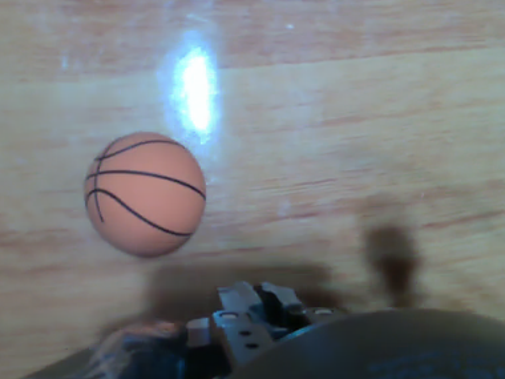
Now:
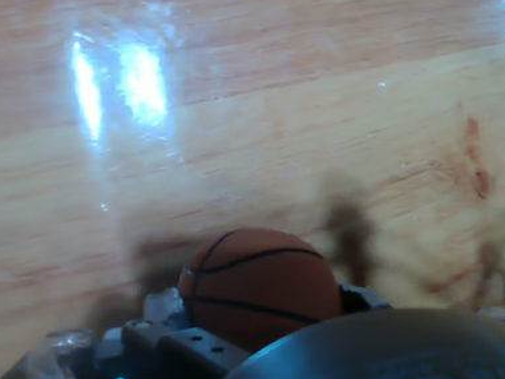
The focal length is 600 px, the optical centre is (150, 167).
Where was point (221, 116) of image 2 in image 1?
[369, 76]
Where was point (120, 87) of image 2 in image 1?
[260, 31]
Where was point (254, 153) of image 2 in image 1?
[403, 122]
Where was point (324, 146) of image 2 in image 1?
[485, 124]
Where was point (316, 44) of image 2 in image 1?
[489, 8]
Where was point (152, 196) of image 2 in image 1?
[280, 156]
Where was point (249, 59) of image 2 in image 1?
[409, 16]
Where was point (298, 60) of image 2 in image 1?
[465, 24]
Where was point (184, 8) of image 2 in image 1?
out of view
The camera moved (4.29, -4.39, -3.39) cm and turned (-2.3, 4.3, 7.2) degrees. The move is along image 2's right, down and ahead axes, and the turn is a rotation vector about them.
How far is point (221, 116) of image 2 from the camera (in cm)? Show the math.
In image 1: (369, 76)
Lens distortion: small
With the camera's turn undone = (369, 76) rotated by (2.3, -4.3, -7.2) degrees = (307, 30)
Disparity in x = 307 - 221 = 86 px
Pixels from centre = 307 - 150 = 157 px
Depth = (focal length × move right - pixels from centre × move ahead) / disparity = (600 × 4.29 - 157 × (-3.39)) / 86 = (2574 - (-532.23)) / 86 = 3106.23 / 86 = 36.1 cm
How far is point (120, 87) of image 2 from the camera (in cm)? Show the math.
In image 1: (260, 31)
Lens distortion: small
With the camera's turn undone = (260, 31) rotated by (2.3, -4.3, -7.2) degrees = (196, -3)
Disparity in y = -3 - 87 = -90 px
Pixels from centre = -3 - 167 = -170 px
Depth = (focal length × move down - pixels from centre × move ahead) / disparity = (600 × (-4.39) - (-170) × (-3.39)) / (-90) = (-2634 - 576.3) / (-90) = -3210.3 / (-90) = 35.7 cm
